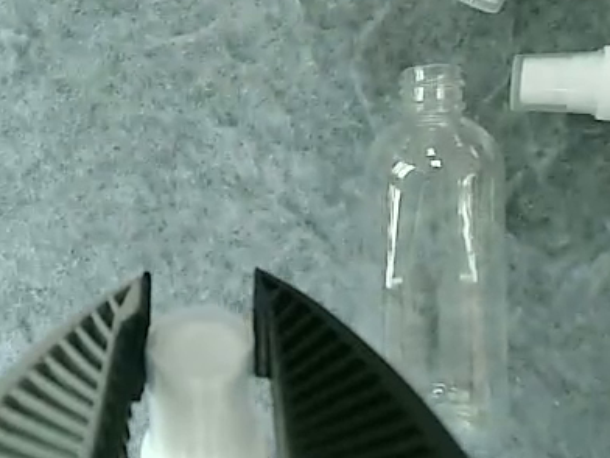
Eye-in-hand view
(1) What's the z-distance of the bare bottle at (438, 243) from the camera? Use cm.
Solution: About 23.2 cm
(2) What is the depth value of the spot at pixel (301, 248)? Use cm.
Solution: About 23.9 cm
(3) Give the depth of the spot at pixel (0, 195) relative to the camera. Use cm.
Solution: About 25.3 cm
